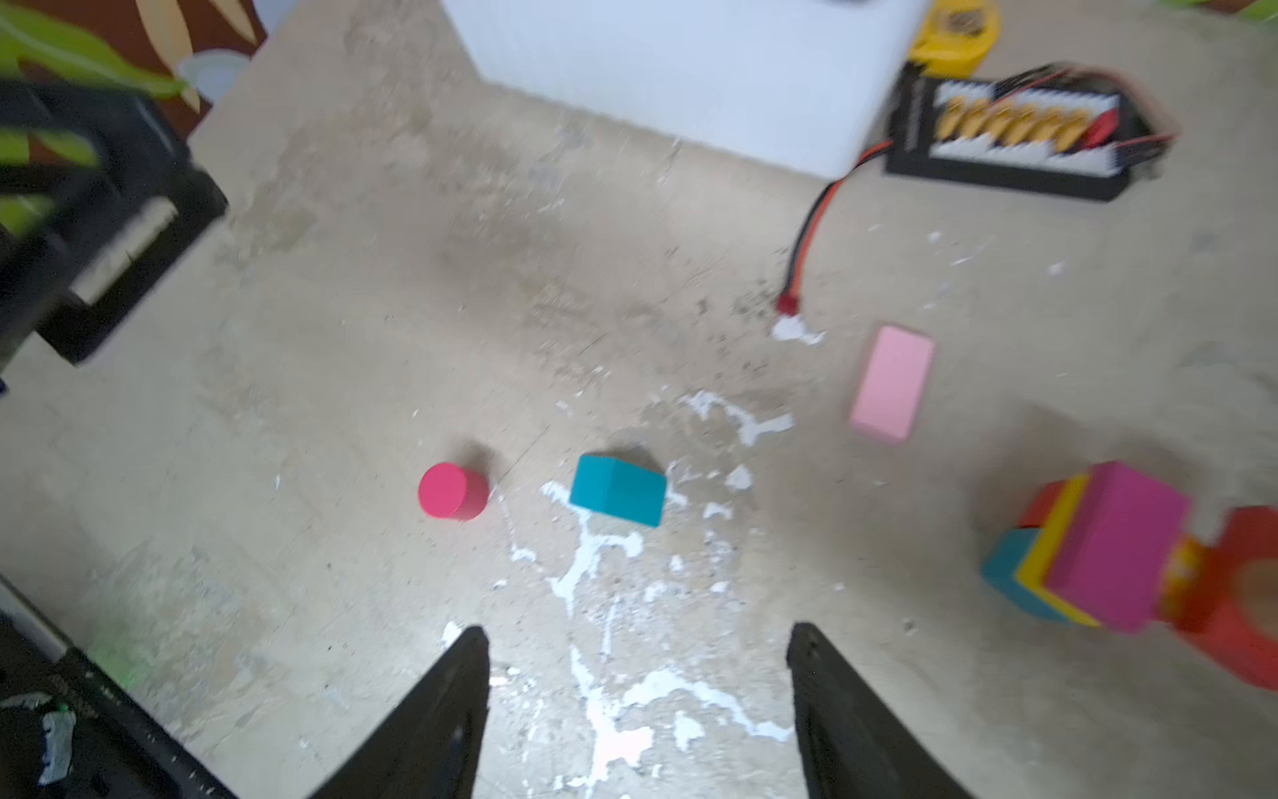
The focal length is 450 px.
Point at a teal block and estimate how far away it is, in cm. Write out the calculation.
Pixel: (618, 490)
Opposite edges: (575, 477), (665, 501)
Apparent span = √((665 − 575)² + (501 − 477)²) = 93 px
Physical span ≈ 5.6 cm
Depth = focal length × physical span / apparent span = 450 × 5.6 / 93 = 27.1 cm
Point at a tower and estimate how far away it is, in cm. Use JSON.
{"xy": [1107, 546], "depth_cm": 18.5}
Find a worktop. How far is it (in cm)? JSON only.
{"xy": [347, 347], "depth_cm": 33.2}
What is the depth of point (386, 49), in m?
0.415
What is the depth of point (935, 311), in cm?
28.2
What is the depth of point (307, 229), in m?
0.368
